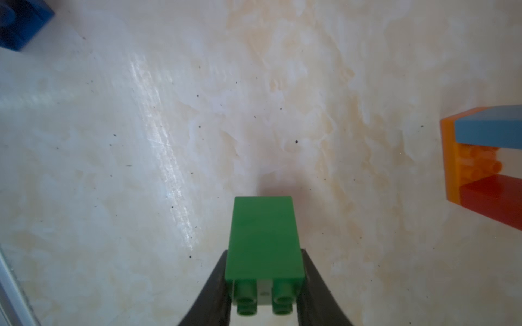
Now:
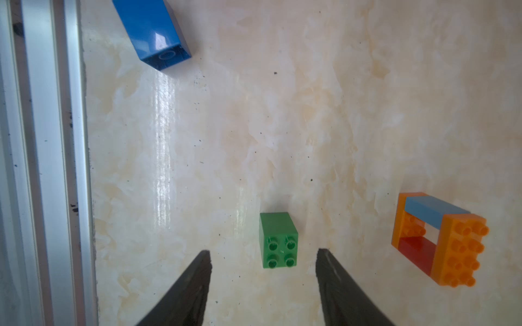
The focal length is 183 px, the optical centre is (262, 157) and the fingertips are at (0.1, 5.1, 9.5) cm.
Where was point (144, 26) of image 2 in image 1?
out of view
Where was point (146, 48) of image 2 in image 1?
out of view
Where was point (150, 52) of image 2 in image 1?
out of view
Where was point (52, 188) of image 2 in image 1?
out of view
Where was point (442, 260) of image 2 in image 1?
out of view
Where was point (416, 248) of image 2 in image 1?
[492, 195]
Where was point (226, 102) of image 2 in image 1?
[130, 66]
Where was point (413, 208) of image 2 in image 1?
[470, 133]
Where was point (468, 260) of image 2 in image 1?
out of view
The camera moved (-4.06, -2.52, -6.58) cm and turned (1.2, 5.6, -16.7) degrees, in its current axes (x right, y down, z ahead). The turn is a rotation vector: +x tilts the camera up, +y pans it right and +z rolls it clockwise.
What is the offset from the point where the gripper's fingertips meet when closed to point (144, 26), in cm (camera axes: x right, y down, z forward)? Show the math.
In image 1: out of view, so can't triangulate
Depth by eye ≈ 12.8 cm
Right of the camera ≈ -8.3 cm
Down from the camera ≈ -8.6 cm
Offset = (right, down, depth) - fingertips = (-8.3, -8.6, 12.8) - (0.1, 5.1, 9.5) = (-8.4, -13.7, 3.3) cm
If I closed now, would that point be between the fingertips? no
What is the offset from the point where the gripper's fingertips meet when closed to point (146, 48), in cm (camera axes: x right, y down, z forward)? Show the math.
In image 1: out of view, so can't triangulate
Depth by eye ≈ 13.0 cm
Right of the camera ≈ -8.3 cm
Down from the camera ≈ -7.2 cm
Offset = (right, down, depth) - fingertips = (-8.3, -7.2, 13.0) - (0.1, 5.1, 9.5) = (-8.4, -12.3, 3.5) cm
If I closed now, would that point be between the fingertips? no
